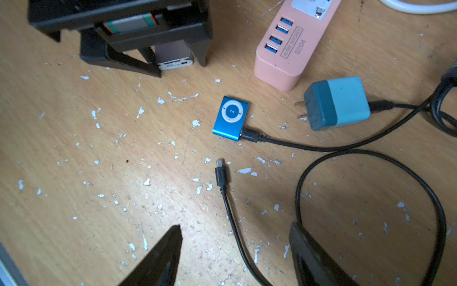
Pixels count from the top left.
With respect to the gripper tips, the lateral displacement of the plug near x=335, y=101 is 9.3 centimeters to the right.
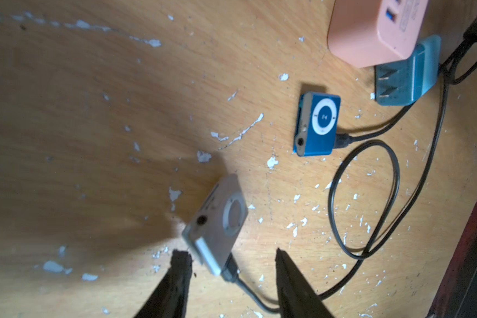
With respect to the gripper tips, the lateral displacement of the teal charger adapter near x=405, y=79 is 13.7 centimeters to the right.
